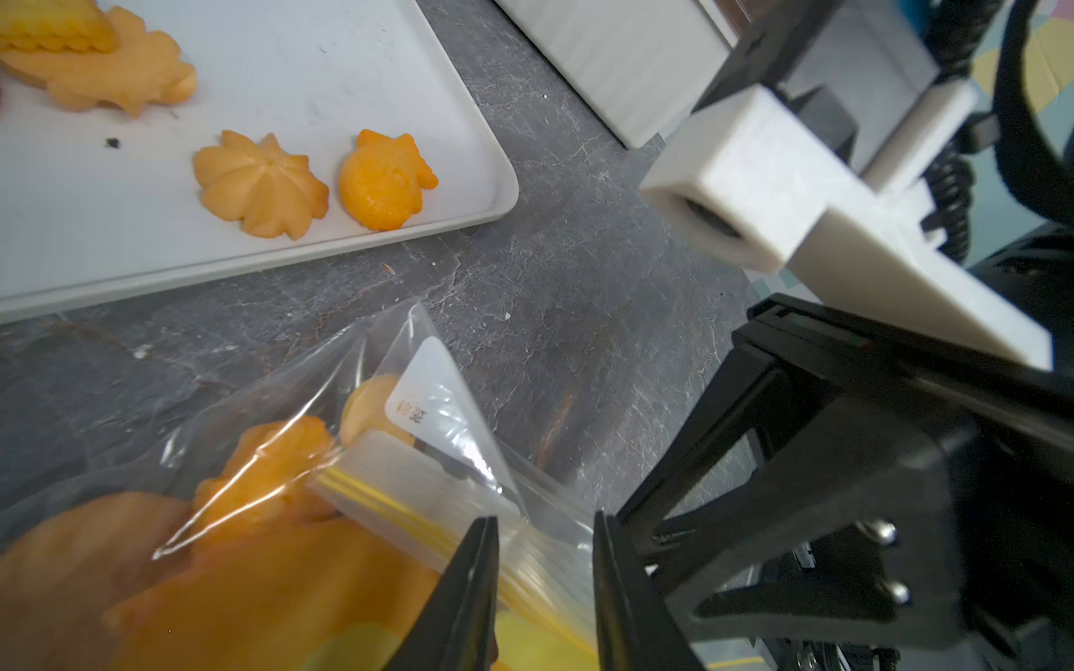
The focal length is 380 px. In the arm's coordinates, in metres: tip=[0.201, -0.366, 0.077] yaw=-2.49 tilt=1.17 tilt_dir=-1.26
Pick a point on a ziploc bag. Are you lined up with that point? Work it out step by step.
Ziploc bag: pixel (147, 588)
Going straight down, the gripper lands at: (432, 553)
Offset right in the image ≈ -0.074 m
Offset up in the image ≈ -0.010 m
Image right, in the arm's axes = (cos(yaw), sin(yaw)) = (cos(-2.49), sin(-2.49)) = (-0.795, -0.606)
Image up, in the arm's axes = (-sin(yaw), cos(yaw)) = (0.606, -0.795)
Move = offset right × image right + offset up × image up = -0.074 × (-0.795, -0.606) + (-0.010) × (0.606, -0.795) = (0.053, 0.053) m
Goal = tip + move = (0.201, -0.366) + (0.053, 0.053) = (0.254, -0.313) m
Distance to move = √(0.053² + 0.053²) = 0.075 m
Lined up (within 0.02 m)? 0.075 ≥ 0.02, so no
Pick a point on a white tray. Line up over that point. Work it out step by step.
White tray: pixel (311, 71)
Going straight down, the gripper lands at: (432, 553)
Offset right in the image ≈ -0.100 m
Offset up in the image ≈ 0.193 m
Image right, in the arm's axes = (cos(yaw), sin(yaw)) = (cos(-2.49), sin(-2.49)) = (-0.795, -0.606)
Image up, in the arm's axes = (-sin(yaw), cos(yaw)) = (0.606, -0.795)
Move = offset right × image right + offset up × image up = -0.100 × (-0.795, -0.606) + 0.193 × (0.606, -0.795) = (0.196, -0.093) m
Goal = tip + move = (0.201, -0.366) + (0.196, -0.093) = (0.397, -0.459) m
Distance to move = √(0.196² + (-0.093)²) = 0.217 m
Lined up already (within 0.02 m)? 0.217 ≥ 0.02, so no
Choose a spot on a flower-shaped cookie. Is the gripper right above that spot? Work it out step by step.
Flower-shaped cookie: pixel (263, 187)
Going straight down, the gripper lands at: (432, 553)
Offset right in the image ≈ -0.092 m
Offset up in the image ≈ 0.108 m
Image right, in the arm's axes = (cos(yaw), sin(yaw)) = (cos(-2.49), sin(-2.49)) = (-0.795, -0.606)
Image up, in the arm's axes = (-sin(yaw), cos(yaw)) = (0.606, -0.795)
Move = offset right × image right + offset up × image up = -0.092 × (-0.795, -0.606) + 0.108 × (0.606, -0.795) = (0.139, -0.030) m
Goal = tip + move = (0.201, -0.366) + (0.139, -0.030) = (0.340, -0.396) m
Distance to move = √(0.139² + (-0.030)²) = 0.142 m
Lined up (within 0.02 m)? 0.142 ≥ 0.02, so no
